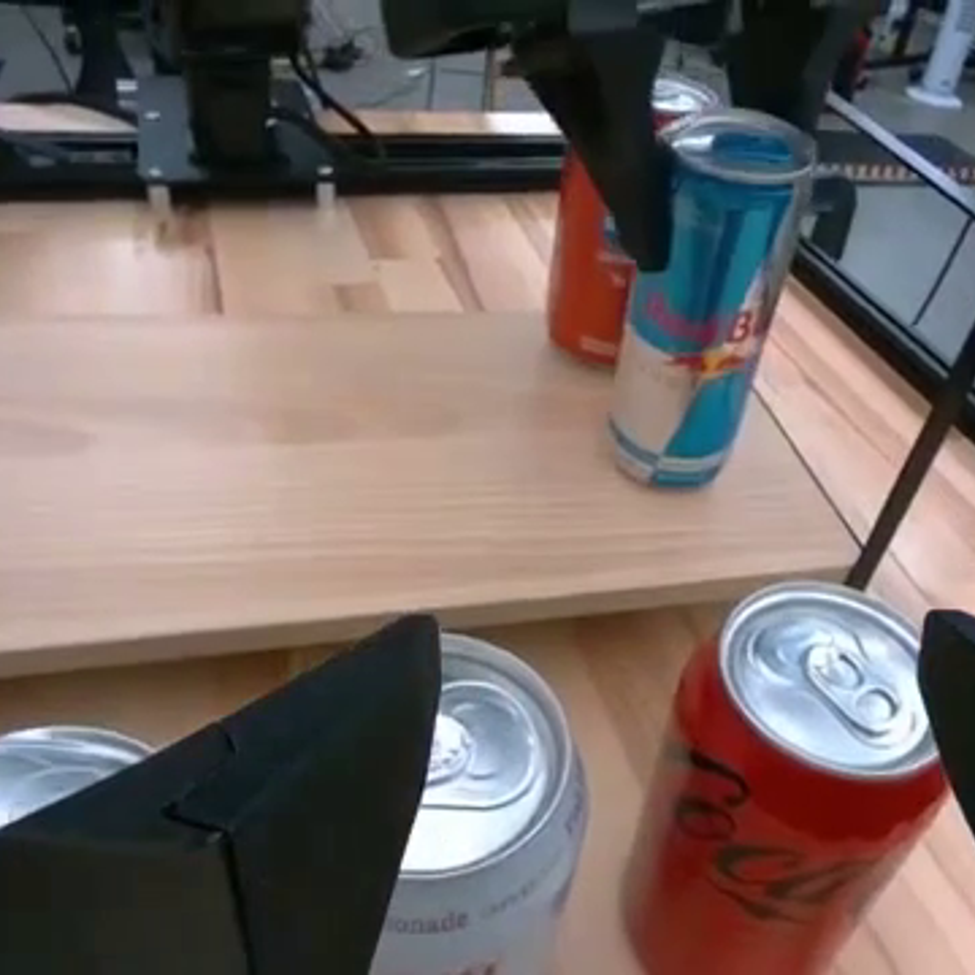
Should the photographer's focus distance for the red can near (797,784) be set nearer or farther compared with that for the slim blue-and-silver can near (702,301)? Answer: Nearer.
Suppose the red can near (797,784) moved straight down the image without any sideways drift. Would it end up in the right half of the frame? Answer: Yes.
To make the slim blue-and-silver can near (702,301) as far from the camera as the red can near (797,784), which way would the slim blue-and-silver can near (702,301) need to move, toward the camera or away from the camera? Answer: Toward the camera.
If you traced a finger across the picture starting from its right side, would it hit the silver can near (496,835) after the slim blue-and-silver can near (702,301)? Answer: Yes.
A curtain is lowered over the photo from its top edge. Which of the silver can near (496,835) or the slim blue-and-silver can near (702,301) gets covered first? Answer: The slim blue-and-silver can.
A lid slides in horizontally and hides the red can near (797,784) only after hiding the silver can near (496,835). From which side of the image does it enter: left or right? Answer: Left.
